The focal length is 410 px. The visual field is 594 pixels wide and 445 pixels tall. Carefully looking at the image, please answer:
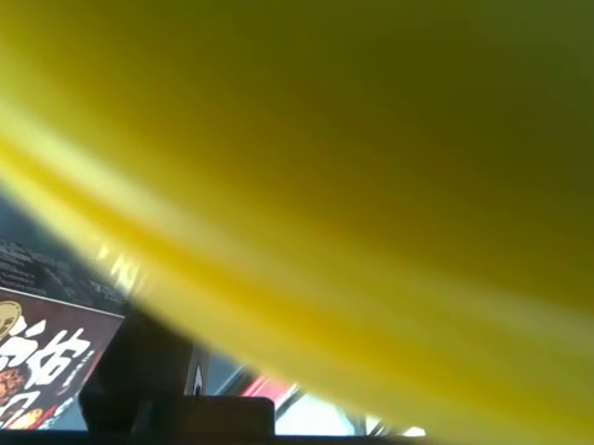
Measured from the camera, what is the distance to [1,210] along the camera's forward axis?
0.796 ft

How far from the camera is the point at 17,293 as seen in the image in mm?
129

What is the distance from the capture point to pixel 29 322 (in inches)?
5.53

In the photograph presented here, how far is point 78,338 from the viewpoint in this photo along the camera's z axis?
0.173 metres

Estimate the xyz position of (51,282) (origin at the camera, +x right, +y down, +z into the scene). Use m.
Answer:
(-0.100, 0.024, 0.158)

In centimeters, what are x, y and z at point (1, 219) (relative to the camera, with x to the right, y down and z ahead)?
(-18.5, -0.2, 24.1)

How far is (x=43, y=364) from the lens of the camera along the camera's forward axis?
163 millimetres

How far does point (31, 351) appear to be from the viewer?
15.1cm

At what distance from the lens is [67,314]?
0.518 ft

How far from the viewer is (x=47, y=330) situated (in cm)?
15.2

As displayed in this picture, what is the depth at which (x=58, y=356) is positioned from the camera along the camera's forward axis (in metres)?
0.168

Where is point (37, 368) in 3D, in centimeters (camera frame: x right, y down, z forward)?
(-10.9, 6.1, 16.1)
